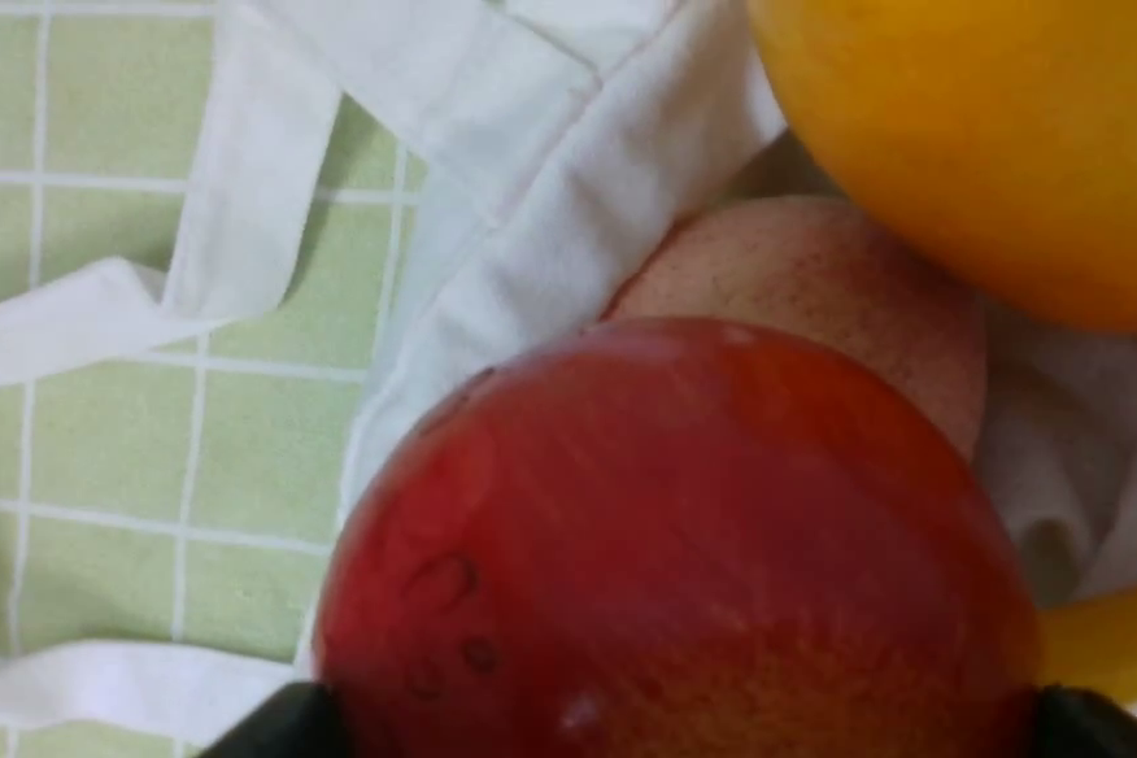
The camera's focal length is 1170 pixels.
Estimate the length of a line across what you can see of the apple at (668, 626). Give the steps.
Actual size ≈ 6.7 cm
Opposite edges: (319, 626), (1033, 626)
Size in pixels = 1033 - 319 = 714 px
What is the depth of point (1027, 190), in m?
0.143
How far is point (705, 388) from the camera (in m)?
0.106
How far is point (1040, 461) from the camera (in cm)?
20.9
